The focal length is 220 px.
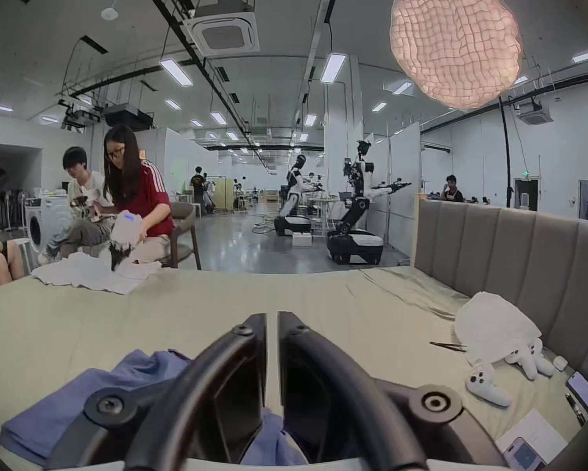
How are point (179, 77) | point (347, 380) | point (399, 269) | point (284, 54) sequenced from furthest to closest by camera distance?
point (284, 54) → point (179, 77) → point (399, 269) → point (347, 380)

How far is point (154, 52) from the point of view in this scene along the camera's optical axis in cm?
334.3

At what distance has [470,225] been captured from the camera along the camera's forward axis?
66.9cm

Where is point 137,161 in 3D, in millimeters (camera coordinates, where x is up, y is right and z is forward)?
(421, -910, 1022)

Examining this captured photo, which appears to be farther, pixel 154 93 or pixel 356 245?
pixel 154 93

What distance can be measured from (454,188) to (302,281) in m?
4.101

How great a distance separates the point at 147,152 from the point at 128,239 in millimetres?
6862

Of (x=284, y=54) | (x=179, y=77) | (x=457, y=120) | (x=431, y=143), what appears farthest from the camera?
(x=431, y=143)

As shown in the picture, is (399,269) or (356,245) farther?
(356,245)

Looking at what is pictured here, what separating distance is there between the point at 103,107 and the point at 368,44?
7.835 metres

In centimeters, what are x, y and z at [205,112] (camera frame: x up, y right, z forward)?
(423.2, -302.1, 647.0)

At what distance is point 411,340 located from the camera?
19.87 inches

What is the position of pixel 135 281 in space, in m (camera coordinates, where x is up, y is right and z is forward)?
(-0.208, -0.658, 0.762)

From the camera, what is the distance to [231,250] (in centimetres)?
325.3

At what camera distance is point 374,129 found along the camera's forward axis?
6.717m

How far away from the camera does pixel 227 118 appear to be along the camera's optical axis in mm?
6868

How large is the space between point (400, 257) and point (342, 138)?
403.2 cm

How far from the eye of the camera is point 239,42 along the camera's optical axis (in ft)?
8.011

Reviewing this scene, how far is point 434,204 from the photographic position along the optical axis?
2.905 feet

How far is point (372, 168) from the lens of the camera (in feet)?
7.703

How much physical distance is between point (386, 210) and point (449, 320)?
3.101 metres

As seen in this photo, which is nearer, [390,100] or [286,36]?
[286,36]

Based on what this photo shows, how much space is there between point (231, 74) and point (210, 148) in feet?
9.007
